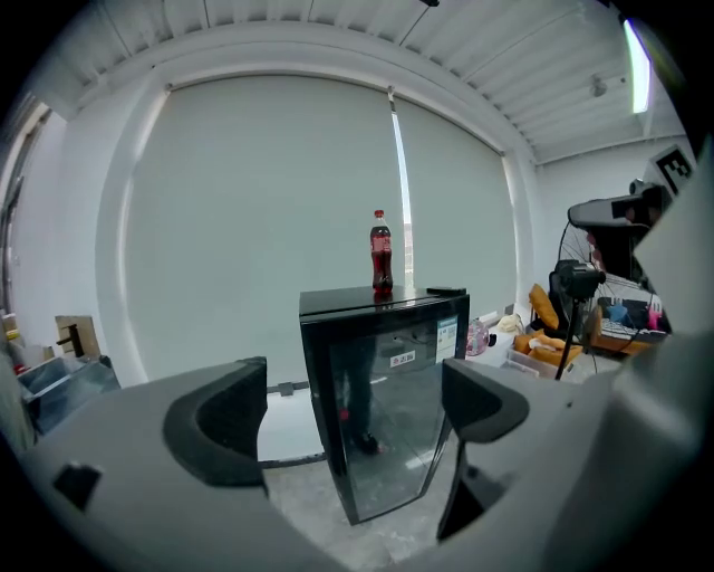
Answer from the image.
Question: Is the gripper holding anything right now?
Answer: No, nothing.

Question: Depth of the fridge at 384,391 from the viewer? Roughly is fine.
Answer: about 12 inches

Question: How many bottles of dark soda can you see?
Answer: There is one bottle of dark soda.

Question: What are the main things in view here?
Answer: I can see a small black fridge with a glass door, a cola bottle on top of it, large pale window blinds, storage bins, a black device on a stand and a ceiling light.

